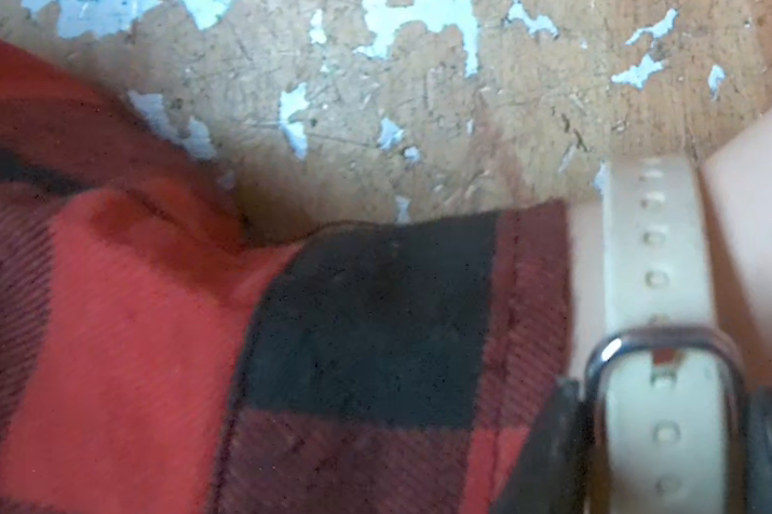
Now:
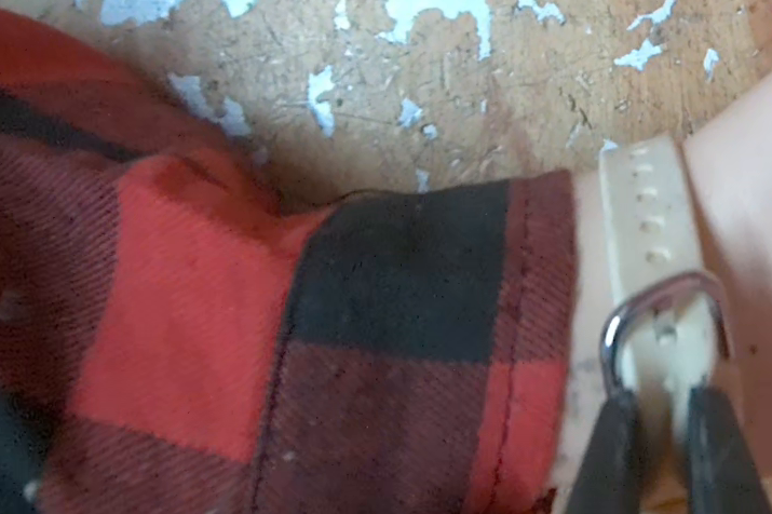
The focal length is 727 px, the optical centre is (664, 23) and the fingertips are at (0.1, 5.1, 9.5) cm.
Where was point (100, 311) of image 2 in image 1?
[29, 371]
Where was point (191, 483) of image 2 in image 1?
out of view
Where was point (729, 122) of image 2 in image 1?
[742, 150]
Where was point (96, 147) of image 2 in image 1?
[34, 178]
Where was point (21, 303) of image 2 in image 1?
out of view
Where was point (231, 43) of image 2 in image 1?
[198, 58]
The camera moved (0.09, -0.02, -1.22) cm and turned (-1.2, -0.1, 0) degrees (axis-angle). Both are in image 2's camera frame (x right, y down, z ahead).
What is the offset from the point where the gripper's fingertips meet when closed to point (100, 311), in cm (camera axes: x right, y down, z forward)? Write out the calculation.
In image 1: (29, 371)
Lens distortion: small
Without the rotation = (29, 371) rotated by (1.2, 0.1, 0) degrees = (37, 352)
Parallax in x = 37 - 100 = -63 px
Pixels from centre = 37 - 664 = -627 px
Depth = (focal length * move right - pixels from centre * move ahead) / parallax = (727 * 0.09 - (-627) * (-1.22)) / (-63) = (65.43 - 764.94) / (-63) = -699.51 / (-63) = 11.1 cm
Right of the camera ~ -8.6 cm
Down from the camera ~ 4.1 cm
Offset = (right, down, depth) - fingertips = (-8.6, 4.1, 11.1) - (0.1, 5.1, 9.5) = (-8.7, -1.0, 1.6) cm
Between the fingers? no
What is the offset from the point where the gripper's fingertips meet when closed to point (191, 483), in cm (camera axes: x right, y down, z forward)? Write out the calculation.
In image 1: out of view, so can't triangulate
Depth by eye ~ 10.0 cm
Right of the camera ~ -6.5 cm
Down from the camera ~ 5.9 cm
Offset = (right, down, depth) - fingertips = (-6.5, 5.9, 10.0) - (0.1, 5.1, 9.5) = (-6.6, 0.8, 0.5) cm
Between the fingers? no
